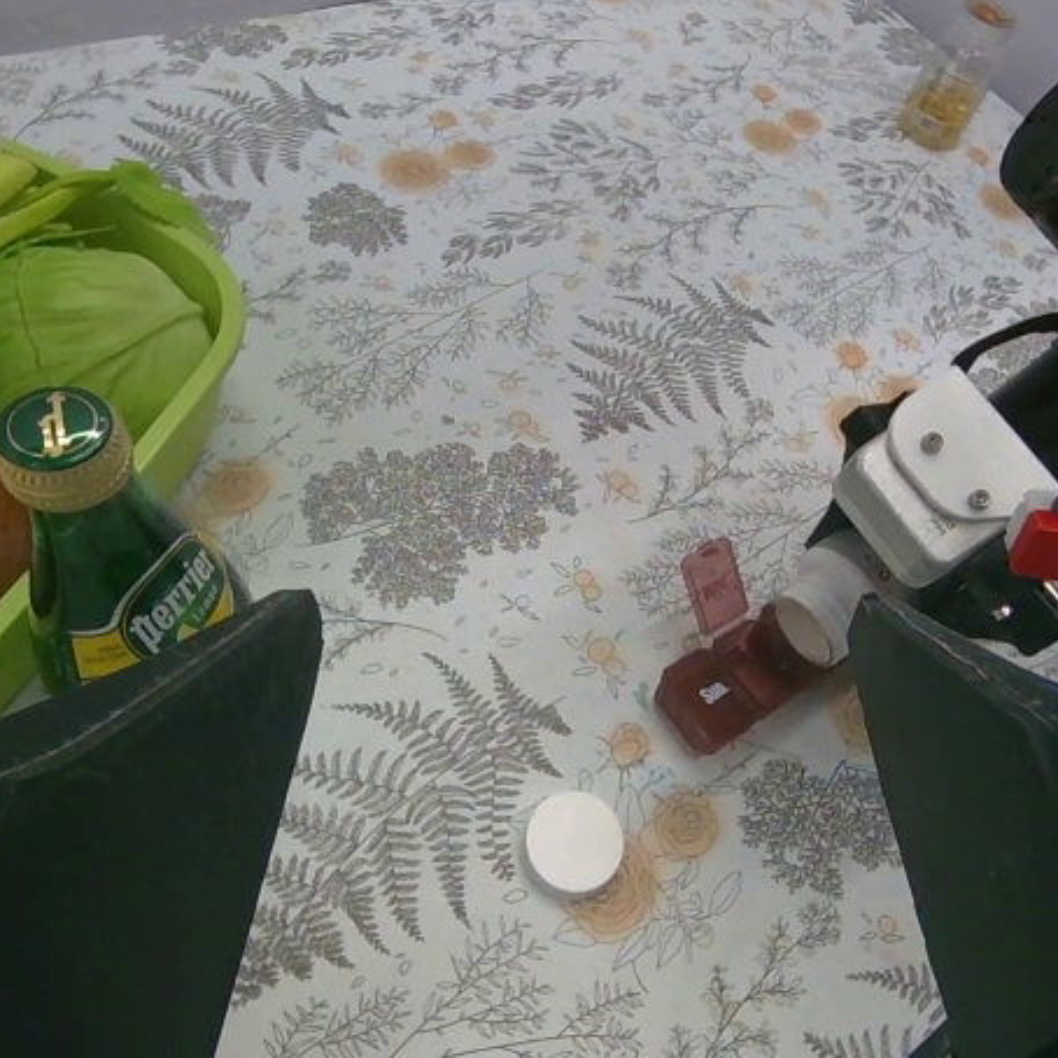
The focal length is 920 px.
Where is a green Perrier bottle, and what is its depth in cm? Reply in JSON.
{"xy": [124, 579], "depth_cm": 24.2}
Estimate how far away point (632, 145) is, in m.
0.619
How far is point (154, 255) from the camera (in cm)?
39.5
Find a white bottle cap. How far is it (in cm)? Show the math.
Location: (574, 837)
Opposite edges: (574, 793), (574, 896)
Span in pixels = 896 - 793 = 103 px
Actual span ≈ 3.8 cm
Depth = focal length * actual span / span in pixels = 920 * 3.8 / 103 = 33.9 cm
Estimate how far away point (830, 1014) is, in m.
0.344
